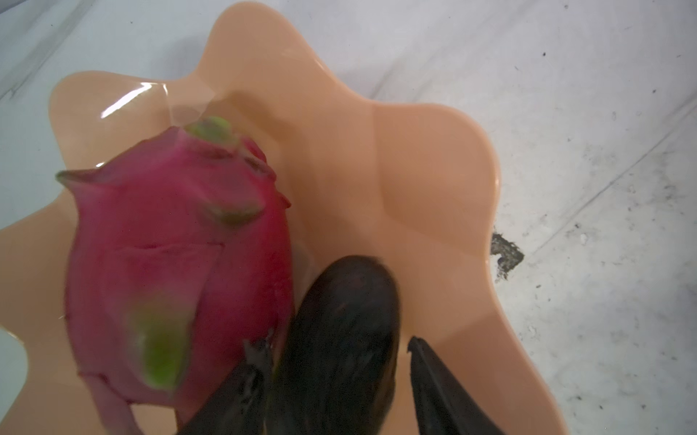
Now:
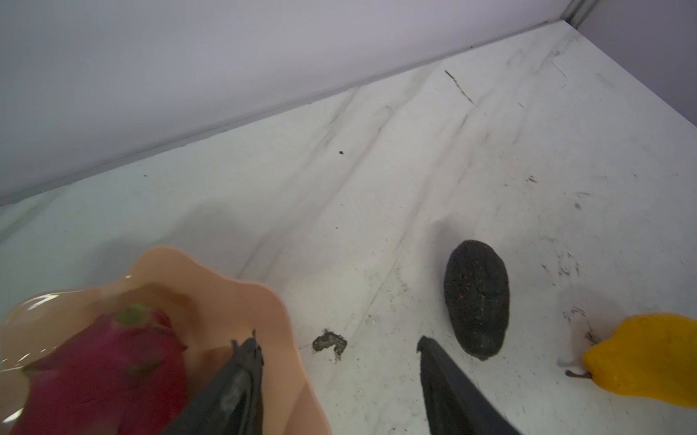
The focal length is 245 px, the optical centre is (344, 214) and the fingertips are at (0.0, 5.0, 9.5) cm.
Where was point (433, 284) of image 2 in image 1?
out of view
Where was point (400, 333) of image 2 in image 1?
[634, 268]
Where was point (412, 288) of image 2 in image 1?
[686, 196]
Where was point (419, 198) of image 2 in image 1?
out of view
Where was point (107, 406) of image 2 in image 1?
[180, 262]
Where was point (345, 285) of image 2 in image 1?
[539, 166]
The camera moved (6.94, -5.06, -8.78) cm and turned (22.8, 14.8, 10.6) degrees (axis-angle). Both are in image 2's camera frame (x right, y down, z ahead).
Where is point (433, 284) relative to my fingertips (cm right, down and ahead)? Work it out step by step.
Match in image 1: out of view, so can't triangulate
Depth ≈ 25.4 cm
Right of the camera ≈ 9.3 cm
Down from the camera ≈ 6.8 cm
Offset = (right, down, depth) − fingertips = (9.3, 6.8, 25.4) − (0.0, 5.0, 9.5) = (9.3, 1.8, 15.9) cm
Would closing now pinch that exact spot? no
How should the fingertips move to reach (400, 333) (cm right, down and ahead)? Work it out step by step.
Match in image 1: (634, 268)
Lens distortion: small
With the camera's turn undone = (634, 268) rotated by (-22.8, -14.8, -10.6) degrees = (550, 311)
Shift in x = 550 − 400 = 150 px
Pixels from centre = 550 − 344 = 206 px
Depth = (focal length × move right − pixels from centre × move ahead) ÷ shift = (245 × 6.94 − 206 × (-8.78)) ÷ 150 = (1700.3 − (-1808.68)) ÷ 150 = 3508.98 ÷ 150 = 23.4 cm
Right of the camera ≈ 5.4 cm
Down from the camera ≈ 10.7 cm
Offset = (right, down, depth) − fingertips = (5.4, 10.7, 23.4) − (0.0, 5.0, 9.5) = (5.4, 5.7, 13.9) cm
Would closing now pinch that exact spot? no
